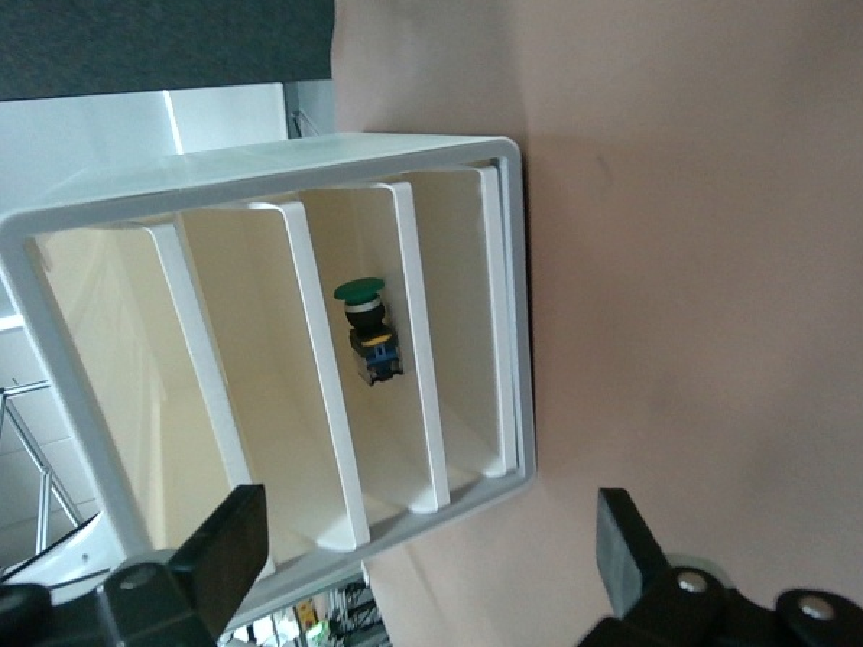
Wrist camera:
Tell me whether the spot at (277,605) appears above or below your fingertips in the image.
In the image, the spot at (277,605) is below the fingertips.
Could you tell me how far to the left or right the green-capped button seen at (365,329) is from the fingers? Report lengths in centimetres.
Just about 6.7 cm left.
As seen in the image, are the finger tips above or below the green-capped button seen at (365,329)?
In the image, the finger tips are below the green-capped button seen at (365,329).
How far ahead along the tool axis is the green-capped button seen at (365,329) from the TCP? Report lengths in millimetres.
261 mm in the pointing direction.
